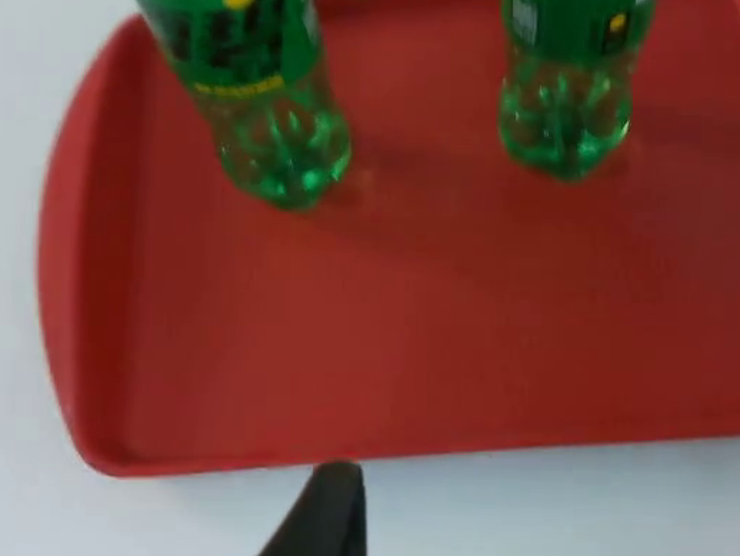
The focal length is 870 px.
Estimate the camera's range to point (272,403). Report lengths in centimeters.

40 centimeters

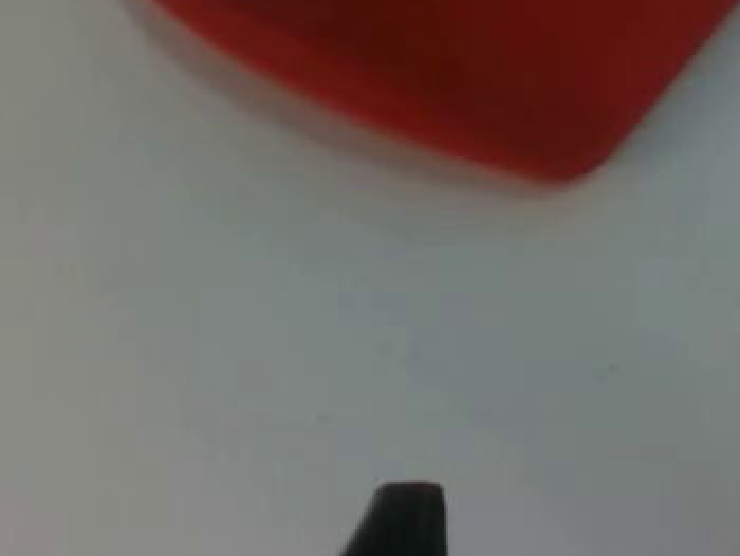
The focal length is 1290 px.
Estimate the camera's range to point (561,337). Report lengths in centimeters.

47 centimeters

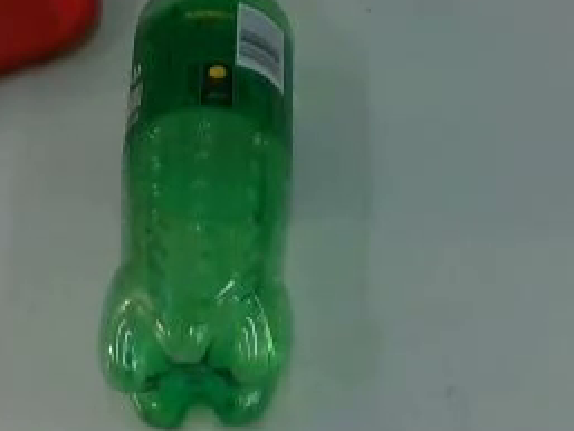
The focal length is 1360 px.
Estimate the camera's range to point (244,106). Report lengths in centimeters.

47 centimeters

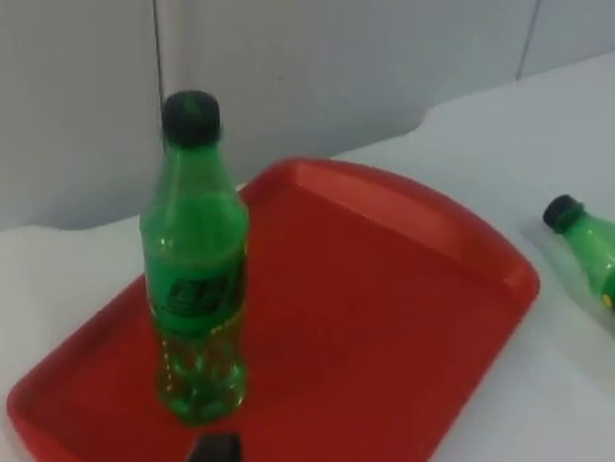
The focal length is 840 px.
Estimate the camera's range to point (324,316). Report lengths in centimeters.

65 centimeters

